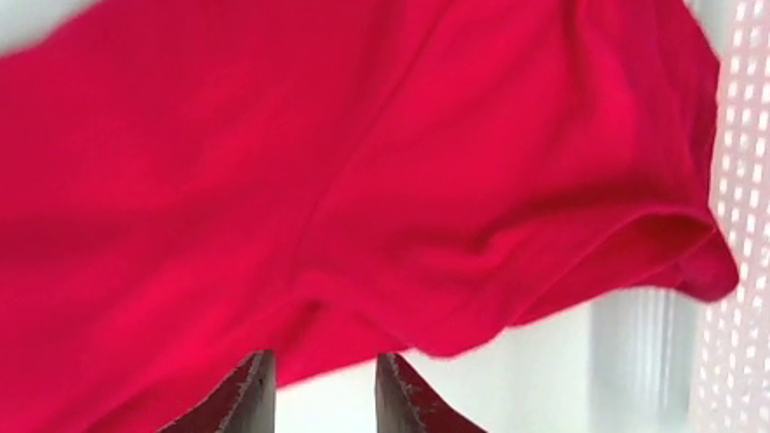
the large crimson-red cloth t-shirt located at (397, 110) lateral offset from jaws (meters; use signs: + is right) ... +0.029
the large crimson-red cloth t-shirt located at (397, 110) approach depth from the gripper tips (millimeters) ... 149
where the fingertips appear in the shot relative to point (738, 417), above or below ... above
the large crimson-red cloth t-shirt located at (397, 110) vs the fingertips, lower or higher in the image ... higher
